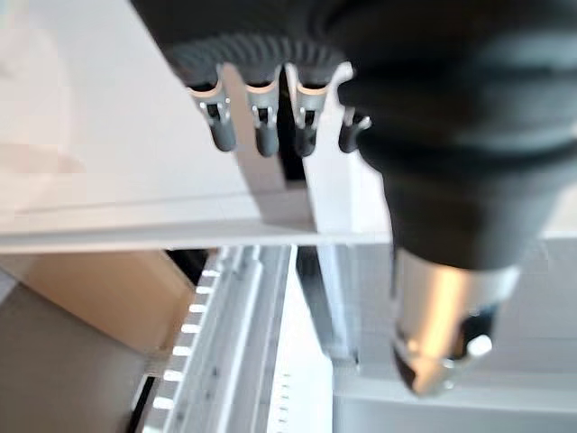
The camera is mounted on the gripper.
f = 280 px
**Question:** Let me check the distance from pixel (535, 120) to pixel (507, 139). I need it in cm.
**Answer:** about 0.5 cm

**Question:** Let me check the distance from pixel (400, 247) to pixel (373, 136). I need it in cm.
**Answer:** about 3.3 cm

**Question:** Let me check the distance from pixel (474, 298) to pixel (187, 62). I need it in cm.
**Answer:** about 10.4 cm

